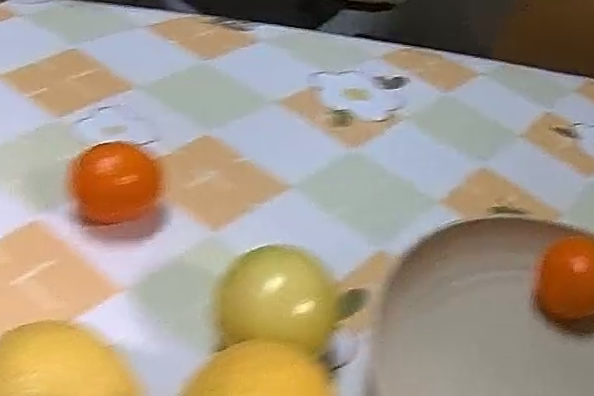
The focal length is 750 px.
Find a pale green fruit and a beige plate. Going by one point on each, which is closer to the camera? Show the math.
Pale green fruit: pixel (276, 292), depth ≈ 25.9 cm
Beige plate: pixel (470, 364), depth ≈ 29.9 cm
Compare the depths: 25.9 < 29.9
Closer to the camera: pale green fruit
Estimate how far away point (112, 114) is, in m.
0.380
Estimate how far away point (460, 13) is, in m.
1.205
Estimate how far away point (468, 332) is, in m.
0.311
